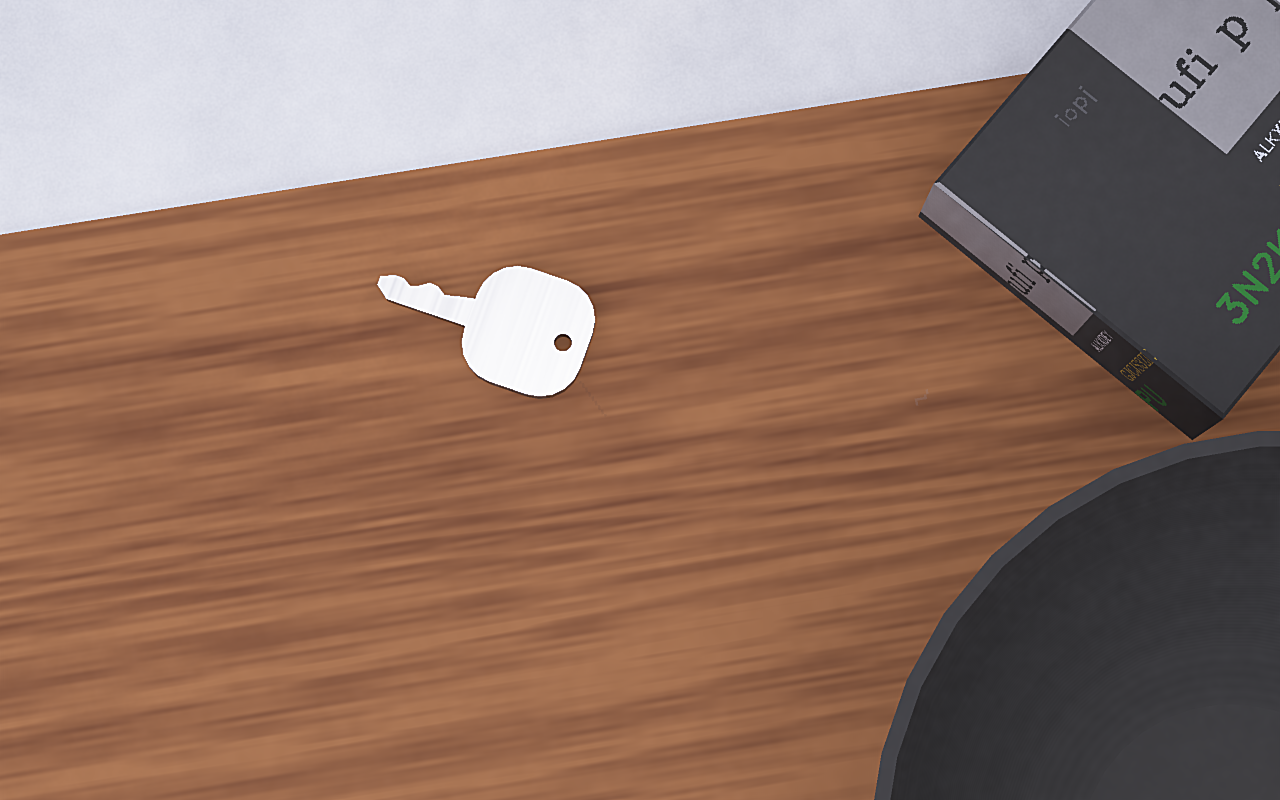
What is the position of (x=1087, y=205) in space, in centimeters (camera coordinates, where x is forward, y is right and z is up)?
(49.9, 9.3, 4.0)

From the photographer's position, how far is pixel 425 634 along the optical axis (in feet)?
1.683

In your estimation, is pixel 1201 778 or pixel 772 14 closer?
pixel 1201 778

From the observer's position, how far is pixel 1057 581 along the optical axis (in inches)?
18.97

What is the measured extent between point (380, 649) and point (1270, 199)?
0.210 m

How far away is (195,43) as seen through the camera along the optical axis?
537 mm

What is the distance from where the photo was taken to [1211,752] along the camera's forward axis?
505mm

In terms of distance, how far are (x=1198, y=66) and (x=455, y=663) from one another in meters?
0.201

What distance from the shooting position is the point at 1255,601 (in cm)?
50.1

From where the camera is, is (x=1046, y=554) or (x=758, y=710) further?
(x=758, y=710)

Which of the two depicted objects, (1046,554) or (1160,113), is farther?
(1160,113)

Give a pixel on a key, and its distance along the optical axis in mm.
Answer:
[512, 327], 521 mm

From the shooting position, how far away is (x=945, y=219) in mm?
516

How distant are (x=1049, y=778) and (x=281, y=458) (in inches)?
6.97

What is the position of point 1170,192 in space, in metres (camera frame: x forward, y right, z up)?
(0.500, 0.110, 0.043)

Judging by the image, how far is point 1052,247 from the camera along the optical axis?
1.633 feet

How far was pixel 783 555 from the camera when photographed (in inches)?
20.32

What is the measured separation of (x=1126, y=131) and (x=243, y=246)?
19.2 centimetres
